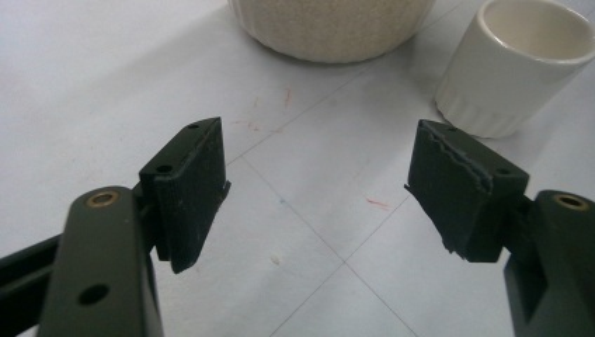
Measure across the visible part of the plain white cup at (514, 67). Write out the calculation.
True span ~ 6.1 cm
Edge pixels: (471, 24), (547, 100)
Span in the image = sqrt((547 - 471)**2 + (100 - 24)**2) = 107 px
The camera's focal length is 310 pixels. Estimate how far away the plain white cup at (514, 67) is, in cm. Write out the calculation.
Depth = focal length * true span / span in the image = 310 * 6.1 / 107 = 17.7 cm
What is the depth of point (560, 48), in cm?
17.9
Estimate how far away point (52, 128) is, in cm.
20.6
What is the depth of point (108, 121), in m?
0.210
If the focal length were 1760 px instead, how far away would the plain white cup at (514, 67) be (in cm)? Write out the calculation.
Depth = focal length * true span / span in the image = 1760 * 6.1 / 107 = 100.3 cm
